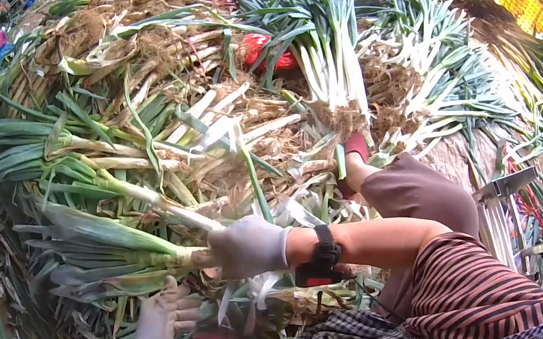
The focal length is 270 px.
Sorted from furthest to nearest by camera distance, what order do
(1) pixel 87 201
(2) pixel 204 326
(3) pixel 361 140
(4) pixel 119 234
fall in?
1. (3) pixel 361 140
2. (2) pixel 204 326
3. (1) pixel 87 201
4. (4) pixel 119 234

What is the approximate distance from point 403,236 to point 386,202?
10.16 inches

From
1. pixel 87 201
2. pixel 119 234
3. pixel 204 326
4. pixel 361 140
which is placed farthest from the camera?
pixel 361 140

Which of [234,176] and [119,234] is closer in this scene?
[119,234]

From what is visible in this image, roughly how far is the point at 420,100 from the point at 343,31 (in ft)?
1.35

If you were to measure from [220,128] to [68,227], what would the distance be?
0.46m

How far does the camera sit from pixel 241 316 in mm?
655

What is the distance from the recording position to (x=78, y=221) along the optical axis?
37.9cm

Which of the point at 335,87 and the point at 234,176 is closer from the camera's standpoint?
the point at 234,176

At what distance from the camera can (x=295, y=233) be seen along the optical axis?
14.72 inches

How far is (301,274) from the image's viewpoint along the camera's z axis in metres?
0.38

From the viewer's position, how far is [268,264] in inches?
13.93

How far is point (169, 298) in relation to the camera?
31.0 cm

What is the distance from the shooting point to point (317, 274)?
0.36 metres

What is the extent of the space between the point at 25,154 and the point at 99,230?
46.7cm

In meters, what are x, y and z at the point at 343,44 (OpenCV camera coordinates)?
(0.291, -0.486, 0.925)

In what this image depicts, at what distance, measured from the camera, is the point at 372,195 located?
2.049 ft

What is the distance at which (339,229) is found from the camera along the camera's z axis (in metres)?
0.36

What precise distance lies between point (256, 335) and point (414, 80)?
3.346ft

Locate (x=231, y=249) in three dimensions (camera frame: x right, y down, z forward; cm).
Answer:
(-5.7, 11.5, 36.5)

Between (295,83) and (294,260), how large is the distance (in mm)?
791

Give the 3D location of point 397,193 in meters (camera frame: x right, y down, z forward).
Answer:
(0.275, 0.049, 0.526)

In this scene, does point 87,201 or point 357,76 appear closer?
point 87,201
